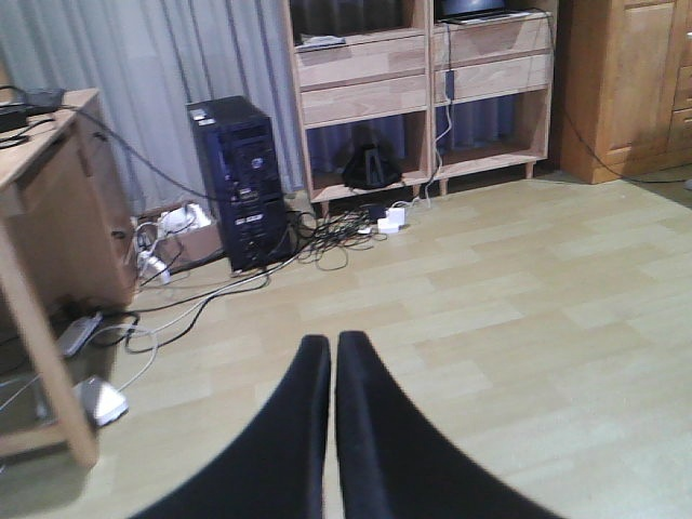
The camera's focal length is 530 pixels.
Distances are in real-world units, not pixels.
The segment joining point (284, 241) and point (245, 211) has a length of 0.7ft.
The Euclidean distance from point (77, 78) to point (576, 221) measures 7.3ft.
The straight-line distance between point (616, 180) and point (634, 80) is 1.5ft.
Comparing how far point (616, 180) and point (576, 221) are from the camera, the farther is point (616, 180).
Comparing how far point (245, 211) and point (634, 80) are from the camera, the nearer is point (245, 211).
